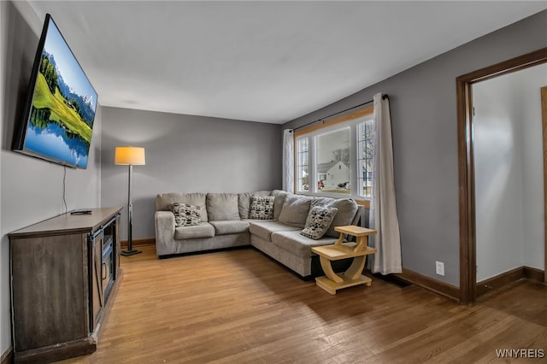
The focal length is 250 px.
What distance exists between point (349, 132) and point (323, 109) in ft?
2.49

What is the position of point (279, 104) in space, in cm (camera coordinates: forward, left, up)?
(407, -10, 124)

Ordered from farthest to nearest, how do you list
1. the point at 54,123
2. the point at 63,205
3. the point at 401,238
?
the point at 401,238, the point at 63,205, the point at 54,123

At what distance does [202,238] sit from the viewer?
386cm

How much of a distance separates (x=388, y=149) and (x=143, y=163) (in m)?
3.48

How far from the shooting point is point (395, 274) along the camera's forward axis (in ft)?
9.38

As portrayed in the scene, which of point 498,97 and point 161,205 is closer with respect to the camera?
point 498,97

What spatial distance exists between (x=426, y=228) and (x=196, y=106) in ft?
12.0

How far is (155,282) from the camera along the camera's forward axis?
2.80m

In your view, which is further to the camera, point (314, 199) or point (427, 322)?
point (314, 199)

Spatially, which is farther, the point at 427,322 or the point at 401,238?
the point at 401,238

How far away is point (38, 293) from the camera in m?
1.56

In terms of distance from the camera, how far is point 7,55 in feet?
4.95

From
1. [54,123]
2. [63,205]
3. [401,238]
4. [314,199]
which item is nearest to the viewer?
[54,123]

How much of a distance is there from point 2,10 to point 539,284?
4.96m

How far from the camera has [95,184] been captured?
12.5 feet

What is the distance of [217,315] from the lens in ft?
6.93

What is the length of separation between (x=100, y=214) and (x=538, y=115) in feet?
15.2

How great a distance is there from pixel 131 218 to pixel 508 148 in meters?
5.06

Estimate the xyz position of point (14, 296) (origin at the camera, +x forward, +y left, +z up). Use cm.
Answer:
(151, 154, -68)

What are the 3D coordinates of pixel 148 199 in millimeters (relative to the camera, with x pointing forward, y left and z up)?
(4418, 2173, -304)

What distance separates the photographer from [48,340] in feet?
5.16

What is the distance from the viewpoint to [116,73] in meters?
2.85
